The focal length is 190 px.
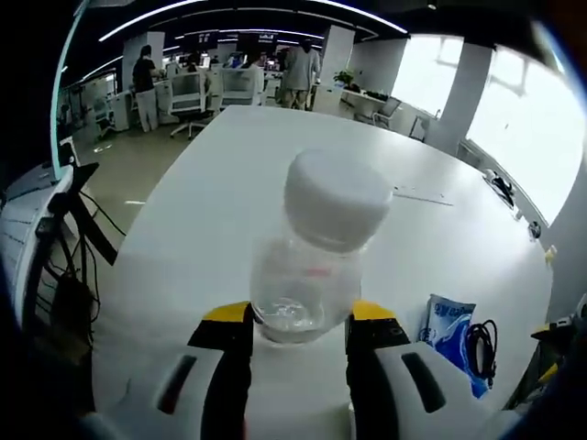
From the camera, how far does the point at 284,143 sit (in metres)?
0.477

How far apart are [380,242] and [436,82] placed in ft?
12.666

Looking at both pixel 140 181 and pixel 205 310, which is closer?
pixel 205 310

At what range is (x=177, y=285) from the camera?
18.0 centimetres

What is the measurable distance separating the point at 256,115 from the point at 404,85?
4.160 metres

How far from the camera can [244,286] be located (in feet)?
0.654

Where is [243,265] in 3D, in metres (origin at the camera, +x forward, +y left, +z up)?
(0.218, 0.066, -0.055)

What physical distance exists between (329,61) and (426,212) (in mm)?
5475

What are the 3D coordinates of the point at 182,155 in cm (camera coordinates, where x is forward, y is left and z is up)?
(37.2, 26.9, 14.7)

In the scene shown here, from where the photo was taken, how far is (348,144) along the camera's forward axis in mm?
559

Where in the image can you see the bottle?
(316, 266)

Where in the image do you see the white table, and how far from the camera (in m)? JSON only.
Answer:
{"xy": [229, 165], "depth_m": 0.364}

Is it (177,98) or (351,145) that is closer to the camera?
(351,145)

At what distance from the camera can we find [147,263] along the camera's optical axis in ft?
0.609

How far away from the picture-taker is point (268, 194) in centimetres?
31.7

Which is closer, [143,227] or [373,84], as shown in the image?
[143,227]

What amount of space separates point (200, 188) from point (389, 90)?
15.885 ft

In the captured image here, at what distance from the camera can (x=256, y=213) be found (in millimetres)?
282

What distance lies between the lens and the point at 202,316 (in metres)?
0.164
